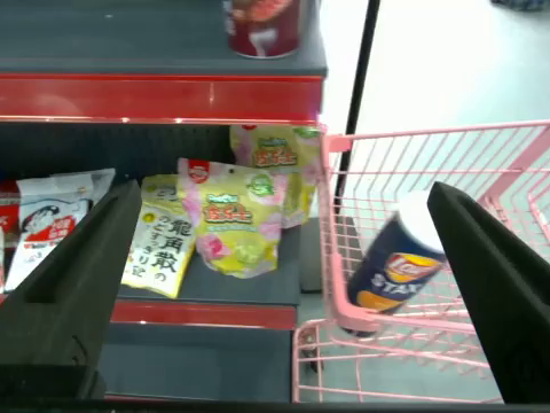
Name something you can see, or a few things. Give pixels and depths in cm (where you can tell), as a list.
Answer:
- blue can (400, 270): 37.4 cm
- cart (462, 149)

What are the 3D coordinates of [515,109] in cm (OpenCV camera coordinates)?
(122.7, -49.8, 200.6)

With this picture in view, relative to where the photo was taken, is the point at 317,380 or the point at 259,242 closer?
the point at 259,242

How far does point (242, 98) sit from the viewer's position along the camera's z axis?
31.6 centimetres

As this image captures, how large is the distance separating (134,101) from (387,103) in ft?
6.14

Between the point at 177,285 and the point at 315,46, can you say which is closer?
the point at 315,46

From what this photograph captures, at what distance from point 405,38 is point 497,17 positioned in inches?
29.95

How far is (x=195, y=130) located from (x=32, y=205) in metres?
0.34

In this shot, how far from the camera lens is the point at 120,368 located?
924mm

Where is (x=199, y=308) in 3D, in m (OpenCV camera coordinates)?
(-0.128, 0.171, 0.627)

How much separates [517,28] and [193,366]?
2.93 metres

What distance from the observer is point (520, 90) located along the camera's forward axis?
2.13m

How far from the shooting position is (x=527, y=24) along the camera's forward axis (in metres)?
2.63

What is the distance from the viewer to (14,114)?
1.040ft

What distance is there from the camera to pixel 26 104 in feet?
1.03

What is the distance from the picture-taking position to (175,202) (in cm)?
73.1

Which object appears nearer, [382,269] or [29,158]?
[382,269]

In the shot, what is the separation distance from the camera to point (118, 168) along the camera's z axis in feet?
2.56
